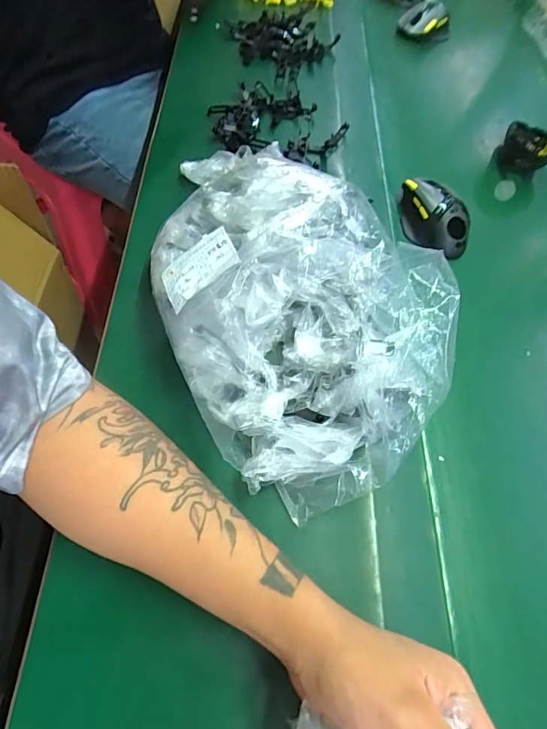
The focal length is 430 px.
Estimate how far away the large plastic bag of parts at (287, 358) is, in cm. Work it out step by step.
Edges: (299, 163), (299, 527)
Real size ≈ 32.2 cm
Size in the image = 527 − 163 = 364 px
Depth = focal length × real size / size in the image = 430 × 32.2 / 364 = 38.0 cm
